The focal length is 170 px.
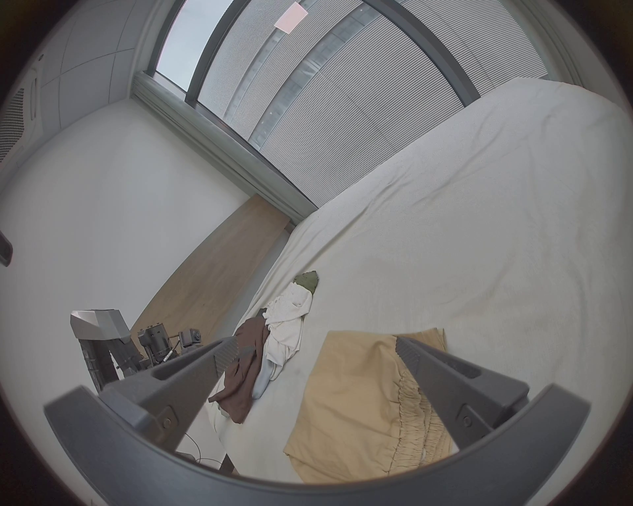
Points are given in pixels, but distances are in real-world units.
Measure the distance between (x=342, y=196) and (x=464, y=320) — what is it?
3.295 feet

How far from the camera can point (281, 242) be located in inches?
56.25

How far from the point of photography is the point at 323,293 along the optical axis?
1.613 feet

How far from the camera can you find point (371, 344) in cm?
22.8

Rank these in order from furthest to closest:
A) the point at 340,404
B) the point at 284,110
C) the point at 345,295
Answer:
the point at 284,110 → the point at 345,295 → the point at 340,404

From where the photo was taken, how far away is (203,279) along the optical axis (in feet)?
2.983

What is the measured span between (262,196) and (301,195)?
1.125 feet

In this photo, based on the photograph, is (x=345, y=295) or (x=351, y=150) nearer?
(x=345, y=295)

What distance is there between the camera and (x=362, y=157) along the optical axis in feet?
3.492

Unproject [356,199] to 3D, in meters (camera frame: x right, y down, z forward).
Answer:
(0.201, -0.271, 0.811)

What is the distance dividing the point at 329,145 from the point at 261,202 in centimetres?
72.3

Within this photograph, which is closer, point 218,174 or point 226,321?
point 226,321

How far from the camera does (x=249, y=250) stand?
1.164 m

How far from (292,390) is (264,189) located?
1359 mm

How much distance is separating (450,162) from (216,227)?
135.6cm

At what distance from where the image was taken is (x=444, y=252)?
0.266m

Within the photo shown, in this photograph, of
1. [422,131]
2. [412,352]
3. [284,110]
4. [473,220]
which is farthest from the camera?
[284,110]

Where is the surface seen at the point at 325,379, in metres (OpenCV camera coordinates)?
(0.016, 0.215, 0.256)

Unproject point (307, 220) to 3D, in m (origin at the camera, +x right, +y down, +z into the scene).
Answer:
(-0.066, -0.273, 1.352)

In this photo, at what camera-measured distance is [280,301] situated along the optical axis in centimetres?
56.7

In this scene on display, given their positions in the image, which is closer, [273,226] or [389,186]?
[389,186]

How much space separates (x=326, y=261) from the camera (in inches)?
24.17

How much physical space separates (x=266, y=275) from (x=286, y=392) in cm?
84.6
